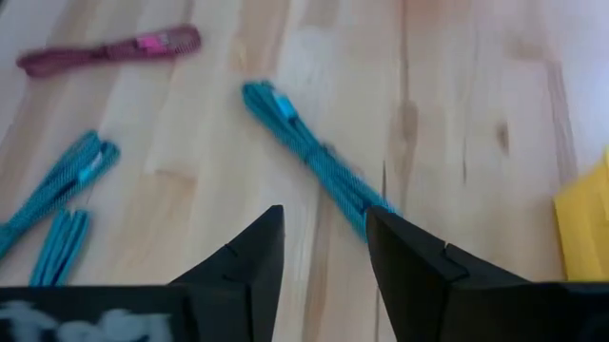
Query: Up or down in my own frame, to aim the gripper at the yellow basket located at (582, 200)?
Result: down
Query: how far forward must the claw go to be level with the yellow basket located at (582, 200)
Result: 0.065 metres
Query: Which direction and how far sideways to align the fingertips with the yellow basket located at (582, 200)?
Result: right: 0.152 metres
